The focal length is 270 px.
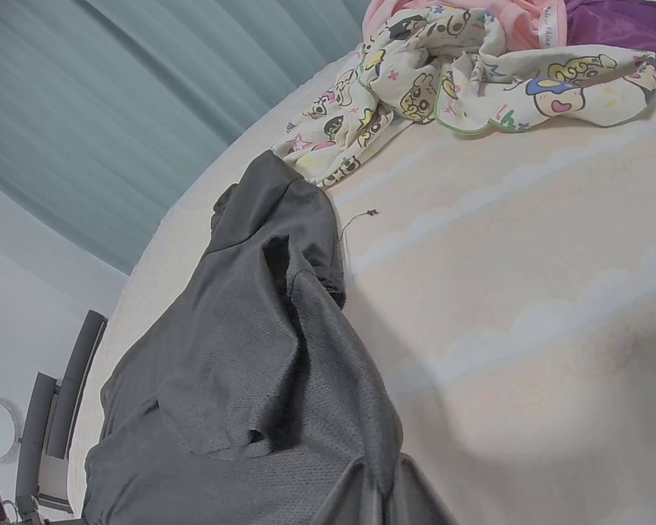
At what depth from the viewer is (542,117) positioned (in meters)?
0.123

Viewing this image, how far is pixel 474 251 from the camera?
0.114m

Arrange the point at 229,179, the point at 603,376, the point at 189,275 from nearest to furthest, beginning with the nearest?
the point at 603,376, the point at 189,275, the point at 229,179

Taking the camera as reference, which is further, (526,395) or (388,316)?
(388,316)

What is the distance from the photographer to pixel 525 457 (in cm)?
5.5

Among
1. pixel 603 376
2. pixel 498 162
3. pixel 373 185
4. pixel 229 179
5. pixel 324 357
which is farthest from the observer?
pixel 229 179

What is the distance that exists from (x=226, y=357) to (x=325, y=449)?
0.272ft

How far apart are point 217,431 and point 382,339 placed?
0.357 ft

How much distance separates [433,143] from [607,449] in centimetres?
20.7

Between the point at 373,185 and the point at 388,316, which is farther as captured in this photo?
the point at 373,185

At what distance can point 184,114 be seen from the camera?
1385 mm

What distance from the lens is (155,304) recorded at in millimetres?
475

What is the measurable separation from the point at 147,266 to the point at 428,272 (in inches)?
38.74

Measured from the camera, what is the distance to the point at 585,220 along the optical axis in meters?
0.085

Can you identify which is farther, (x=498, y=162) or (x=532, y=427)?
(x=498, y=162)

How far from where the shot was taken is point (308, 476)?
0.293ft

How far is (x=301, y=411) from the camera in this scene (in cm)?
10.8

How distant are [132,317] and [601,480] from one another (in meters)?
0.821

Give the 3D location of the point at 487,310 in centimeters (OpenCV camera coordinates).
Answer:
(6.4, 1.7, 9.4)

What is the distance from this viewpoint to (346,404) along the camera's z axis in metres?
0.096

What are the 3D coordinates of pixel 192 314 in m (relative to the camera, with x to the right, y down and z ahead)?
(-0.138, 0.048, 0.260)

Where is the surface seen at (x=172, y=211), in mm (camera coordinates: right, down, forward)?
(-758, -265, 1262)

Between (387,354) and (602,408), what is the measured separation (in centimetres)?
8.7
